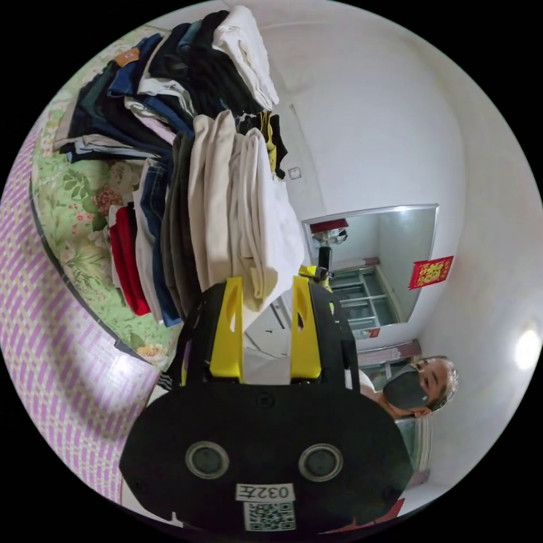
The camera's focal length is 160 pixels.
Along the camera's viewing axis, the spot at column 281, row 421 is 1.6 inches out.
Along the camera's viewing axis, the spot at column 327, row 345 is 2.8 inches out.
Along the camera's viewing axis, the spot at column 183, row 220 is 6.6 inches out.
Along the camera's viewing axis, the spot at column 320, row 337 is 2.9 inches out.
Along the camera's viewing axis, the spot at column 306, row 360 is 2.6 inches out.
